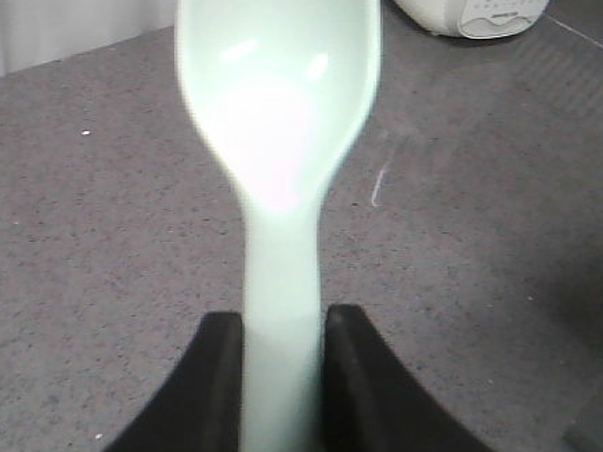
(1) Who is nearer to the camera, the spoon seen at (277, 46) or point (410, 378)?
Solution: Should be point (410, 378).
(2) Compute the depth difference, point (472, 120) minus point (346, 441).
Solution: About 730 mm.
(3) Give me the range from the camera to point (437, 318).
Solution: The depth is 615 mm.
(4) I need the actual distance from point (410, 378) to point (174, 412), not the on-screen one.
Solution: Around 32 mm.
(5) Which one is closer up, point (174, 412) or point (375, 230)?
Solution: Point (174, 412).
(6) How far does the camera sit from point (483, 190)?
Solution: Around 745 mm.
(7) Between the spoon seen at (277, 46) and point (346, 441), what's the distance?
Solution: I'd say 100 mm.
